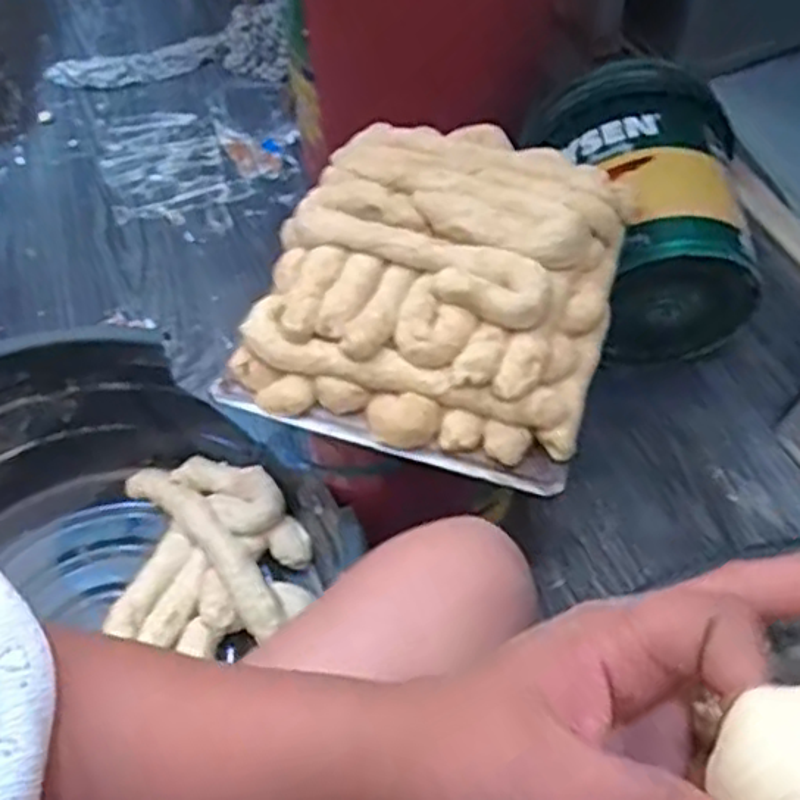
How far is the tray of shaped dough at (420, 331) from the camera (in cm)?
82.8
